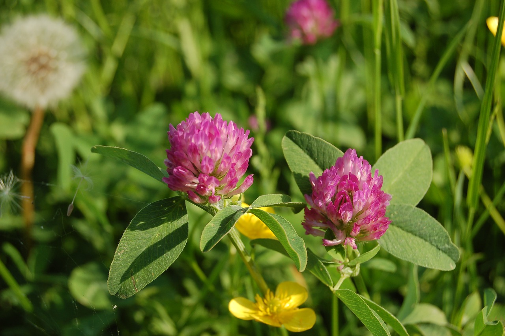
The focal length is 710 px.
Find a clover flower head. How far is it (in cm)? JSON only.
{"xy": [347, 202], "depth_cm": 17.7}
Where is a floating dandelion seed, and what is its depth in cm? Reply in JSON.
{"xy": [82, 178], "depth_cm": 22.4}
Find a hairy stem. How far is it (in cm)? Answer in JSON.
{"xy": [29, 166], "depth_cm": 30.2}
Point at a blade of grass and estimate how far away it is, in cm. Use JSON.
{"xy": [432, 83], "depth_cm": 24.6}
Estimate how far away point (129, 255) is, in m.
0.178
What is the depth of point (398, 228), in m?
0.192
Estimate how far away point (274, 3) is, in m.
0.371
